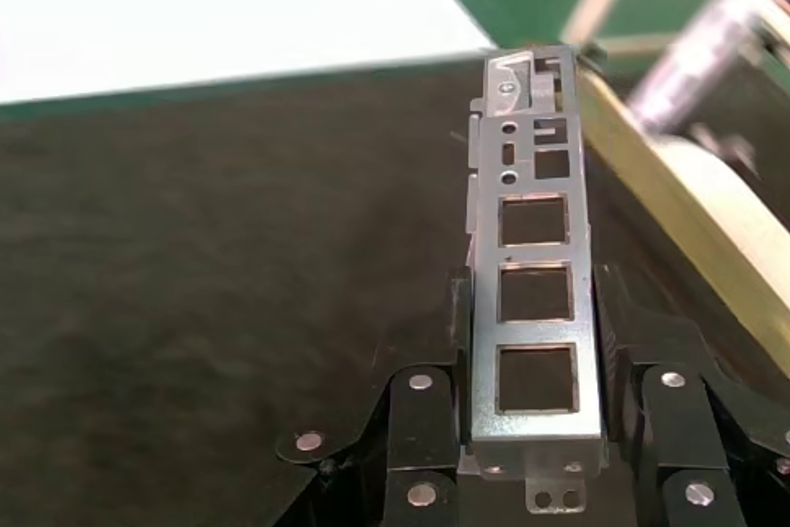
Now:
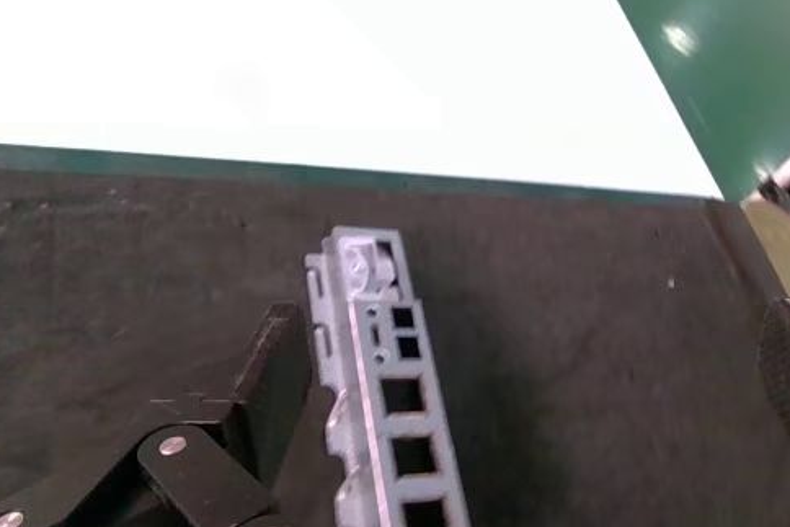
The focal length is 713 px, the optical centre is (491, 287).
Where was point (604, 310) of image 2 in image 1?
[400, 178]
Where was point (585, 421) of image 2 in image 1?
[403, 287]
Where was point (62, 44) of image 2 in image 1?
out of view
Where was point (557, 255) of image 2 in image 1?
[339, 134]
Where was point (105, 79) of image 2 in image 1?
out of view
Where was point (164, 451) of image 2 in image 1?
on the gripper
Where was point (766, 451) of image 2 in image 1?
hidden
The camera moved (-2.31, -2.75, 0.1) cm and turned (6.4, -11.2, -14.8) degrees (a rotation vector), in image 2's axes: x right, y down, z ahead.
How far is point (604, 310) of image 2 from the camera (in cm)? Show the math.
In image 1: (400, 178)
Lens distortion: small
Without the rotation = (400, 178) rotated by (-6.4, 11.2, 14.8) degrees = (559, 257)
Parallax in y = 257 - 310 = -53 px
Pixels from centre = 257 - 287 = -30 px
Depth = (focal length · move down - pixels from centre · move ahead) / parallax = (713 · (-2.75) - (-30) · 0.1) / (-53) = (-1960.75 - (-3)) / (-53) = -1957.75 / (-53) = 36.9 cm
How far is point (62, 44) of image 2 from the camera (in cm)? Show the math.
In image 1: out of view, so can't triangulate
Estimated depth ≈ 32.0 cm
